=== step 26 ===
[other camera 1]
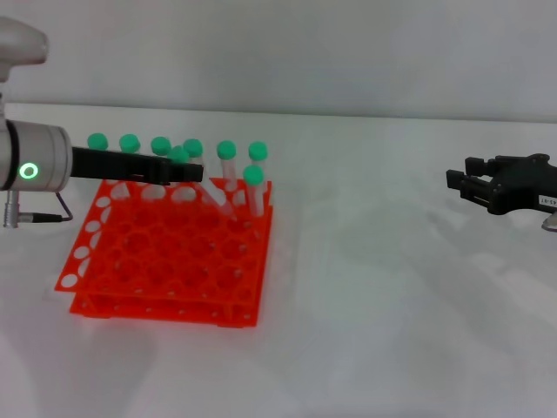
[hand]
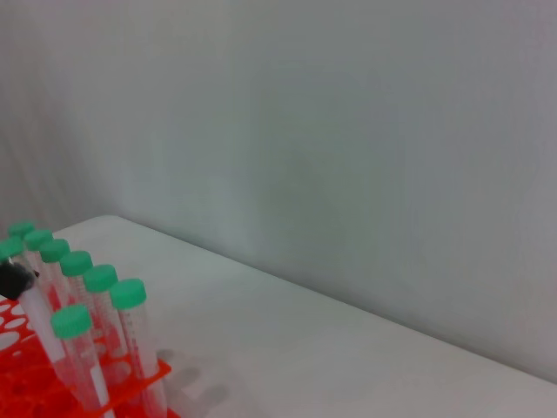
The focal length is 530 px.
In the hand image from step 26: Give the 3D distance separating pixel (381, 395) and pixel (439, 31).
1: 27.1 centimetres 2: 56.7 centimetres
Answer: 1
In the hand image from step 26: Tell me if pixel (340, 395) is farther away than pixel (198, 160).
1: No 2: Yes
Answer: 1
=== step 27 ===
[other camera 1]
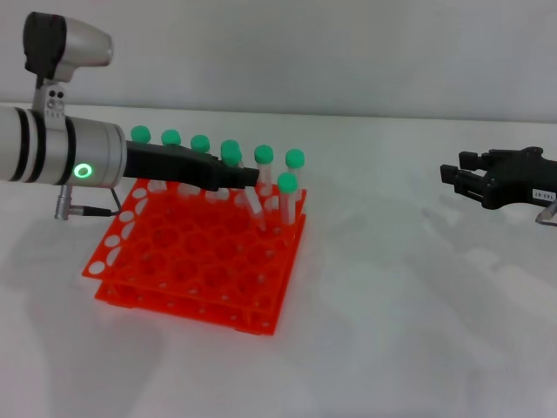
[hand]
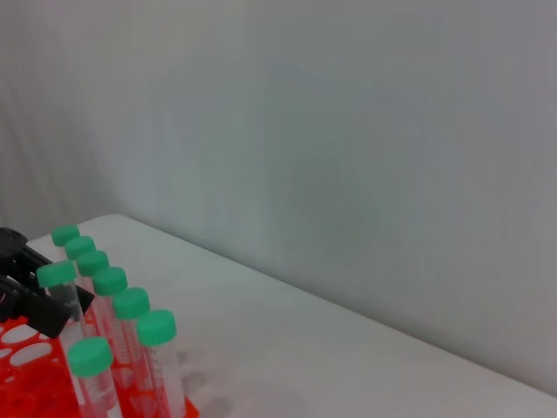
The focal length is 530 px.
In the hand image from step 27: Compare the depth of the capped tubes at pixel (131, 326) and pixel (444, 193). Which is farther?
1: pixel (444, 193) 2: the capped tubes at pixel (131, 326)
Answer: 1
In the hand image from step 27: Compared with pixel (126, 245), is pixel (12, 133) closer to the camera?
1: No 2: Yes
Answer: 1
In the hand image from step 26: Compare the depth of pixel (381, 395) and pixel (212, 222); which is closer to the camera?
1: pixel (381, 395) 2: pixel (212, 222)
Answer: 1
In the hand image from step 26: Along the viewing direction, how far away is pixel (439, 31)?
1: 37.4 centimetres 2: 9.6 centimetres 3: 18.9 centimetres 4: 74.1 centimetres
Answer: 1
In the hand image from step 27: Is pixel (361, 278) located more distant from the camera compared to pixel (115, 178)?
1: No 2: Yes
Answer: 1
